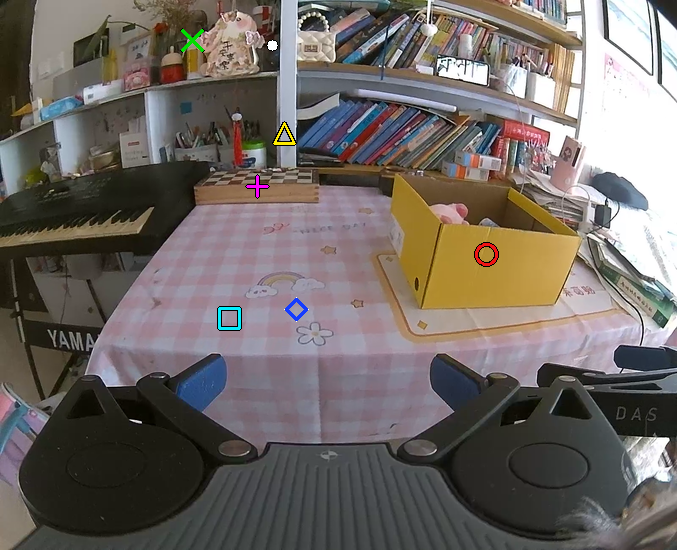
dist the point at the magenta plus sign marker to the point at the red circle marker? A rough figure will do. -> Estimated: 19 in.
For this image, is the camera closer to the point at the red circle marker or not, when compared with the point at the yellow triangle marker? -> yes
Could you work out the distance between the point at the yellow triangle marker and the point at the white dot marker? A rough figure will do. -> It comes to 10 in.
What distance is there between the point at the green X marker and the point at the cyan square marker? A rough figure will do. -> Around 29 in, point to point.
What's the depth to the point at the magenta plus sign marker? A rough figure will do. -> I'd say 26 in.
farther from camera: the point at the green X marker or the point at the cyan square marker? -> The point at the green X marker, by depth.
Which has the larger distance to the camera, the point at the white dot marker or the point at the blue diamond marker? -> Farther: the point at the white dot marker
